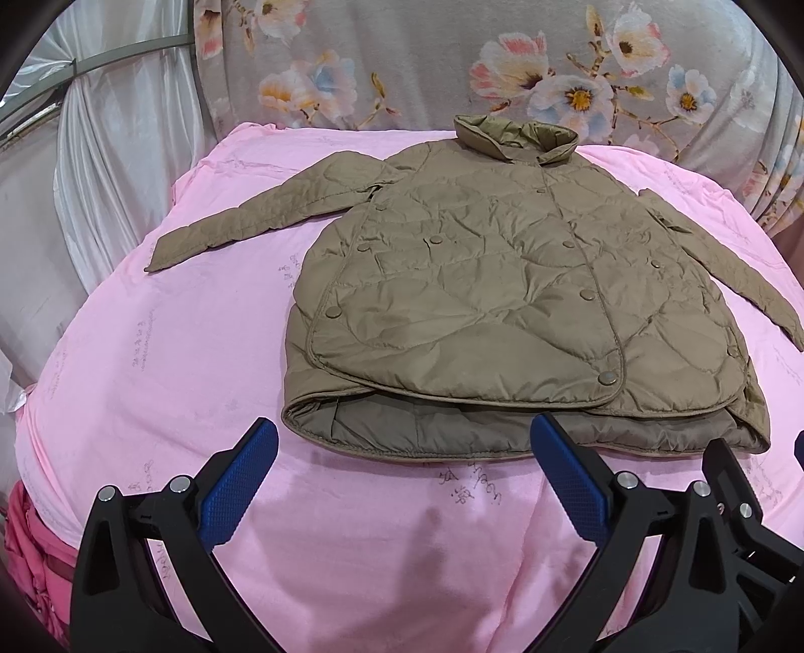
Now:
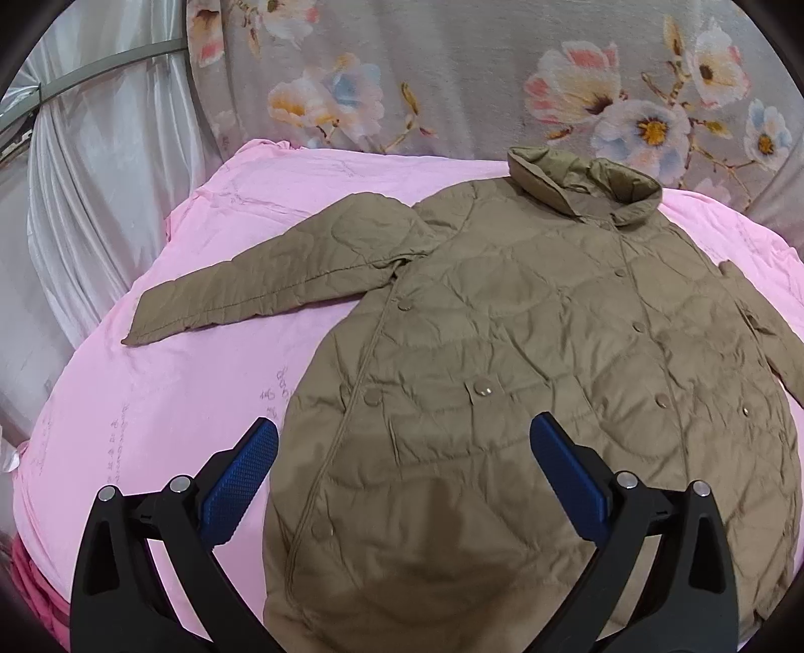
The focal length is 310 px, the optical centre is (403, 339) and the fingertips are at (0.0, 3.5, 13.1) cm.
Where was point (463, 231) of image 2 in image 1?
[420, 171]
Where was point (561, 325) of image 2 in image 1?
[489, 212]
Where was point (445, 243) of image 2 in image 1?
[407, 177]
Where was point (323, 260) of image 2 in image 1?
[319, 191]
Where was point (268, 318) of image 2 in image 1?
[278, 230]
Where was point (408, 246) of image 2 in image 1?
[381, 179]
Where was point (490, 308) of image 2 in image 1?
[439, 205]
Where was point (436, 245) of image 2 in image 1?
[401, 177]
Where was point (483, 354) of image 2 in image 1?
[435, 225]
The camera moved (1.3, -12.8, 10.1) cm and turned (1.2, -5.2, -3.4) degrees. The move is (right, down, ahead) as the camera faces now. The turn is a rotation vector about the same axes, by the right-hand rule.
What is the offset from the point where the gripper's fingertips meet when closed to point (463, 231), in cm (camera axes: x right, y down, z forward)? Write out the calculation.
Match in image 1: (420, 171)
Lens distortion: too large to triangulate
Estimated depth ≈ 33.0 cm
Right of the camera ≈ 6.7 cm
Down from the camera ≈ -12.2 cm
From the fingertips = (right, down, depth) - fingertips = (6.7, -12.2, 33.0) - (0.0, 3.5, 13.1) = (6.7, -15.7, 19.9) cm
If I closed now, would that point be between the fingertips? no
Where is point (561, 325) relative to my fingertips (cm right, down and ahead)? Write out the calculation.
Match in image 1: (489, 212)
Lens distortion: too large to triangulate
Estimated depth ≈ 23.2 cm
Right of the camera ≈ 13.1 cm
Down from the camera ≈ -1.1 cm
From the fingertips = (right, down, depth) - fingertips = (13.1, -1.1, 23.2) - (0.0, 3.5, 13.1) = (13.1, -4.6, 10.1) cm
If I closed now, would that point be between the fingertips? no
